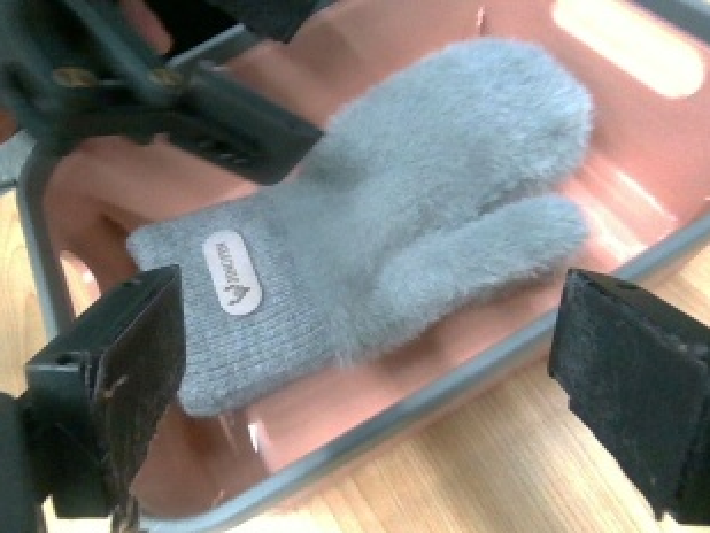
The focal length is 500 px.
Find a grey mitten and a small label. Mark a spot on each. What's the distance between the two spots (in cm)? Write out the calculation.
Grey mitten: at (412, 223), depth ≈ 19.8 cm
Small label: at (226, 251), depth ≈ 19.6 cm
Difference across the image ≈ 7.4 cm
Depth difference = 19.8 − 19.6 = 0.2 cm
Distance = √(difference across the image² + depth difference²) = √(7.4² + 0.2²) = 7.4 cm
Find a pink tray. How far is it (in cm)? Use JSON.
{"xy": [697, 155], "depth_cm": 20.9}
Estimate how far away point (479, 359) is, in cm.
14.0
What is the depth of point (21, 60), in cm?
10.7
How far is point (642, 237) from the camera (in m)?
0.237
